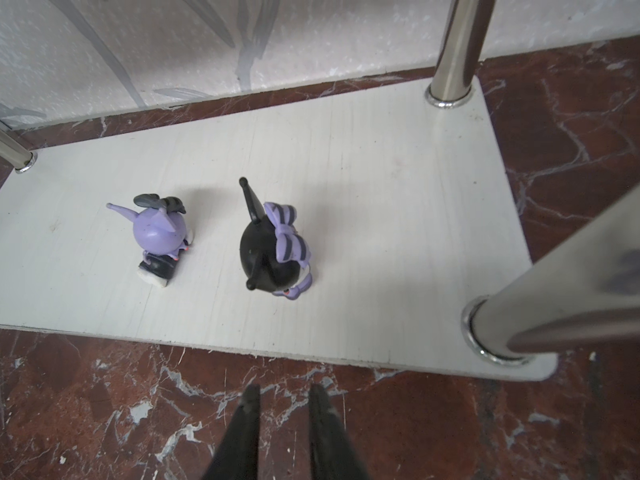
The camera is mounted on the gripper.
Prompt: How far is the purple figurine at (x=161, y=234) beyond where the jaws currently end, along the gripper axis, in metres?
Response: 0.100 m

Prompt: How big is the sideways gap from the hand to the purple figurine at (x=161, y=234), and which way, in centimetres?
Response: 8.2 cm to the left

